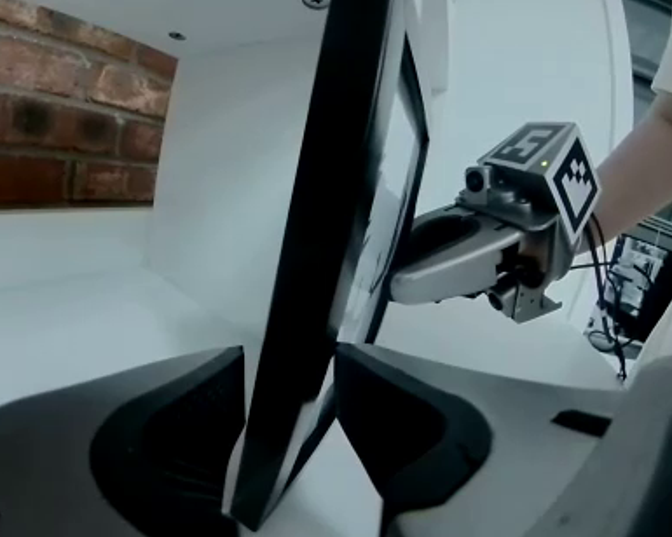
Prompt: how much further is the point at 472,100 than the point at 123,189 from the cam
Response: 42 centimeters.

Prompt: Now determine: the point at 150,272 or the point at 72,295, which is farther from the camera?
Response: The point at 150,272.

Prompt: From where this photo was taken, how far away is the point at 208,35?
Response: 14 centimeters.

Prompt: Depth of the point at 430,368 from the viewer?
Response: 8 centimeters.

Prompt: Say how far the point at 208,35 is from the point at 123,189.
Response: 23 centimeters.

